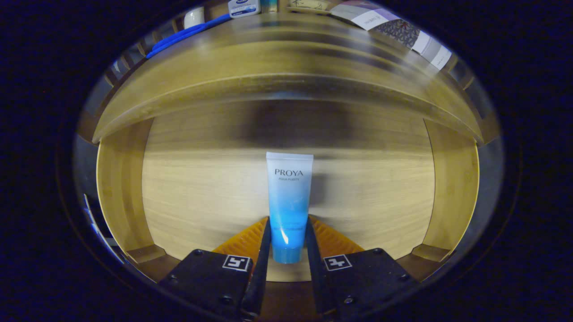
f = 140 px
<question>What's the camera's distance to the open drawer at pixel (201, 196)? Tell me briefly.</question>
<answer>The camera is 132 millimeters from the open drawer at pixel (201, 196).</answer>
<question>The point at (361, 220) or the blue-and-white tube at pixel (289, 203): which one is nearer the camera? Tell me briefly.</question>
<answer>The blue-and-white tube at pixel (289, 203), by the look of it.</answer>
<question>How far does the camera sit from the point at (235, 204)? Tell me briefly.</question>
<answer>133 millimeters or so.</answer>
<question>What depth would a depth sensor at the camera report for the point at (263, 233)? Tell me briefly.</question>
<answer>The point at (263, 233) sits about 100 millimeters away.</answer>
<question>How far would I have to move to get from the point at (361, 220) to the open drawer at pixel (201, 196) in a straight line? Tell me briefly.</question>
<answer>177 millimeters</answer>
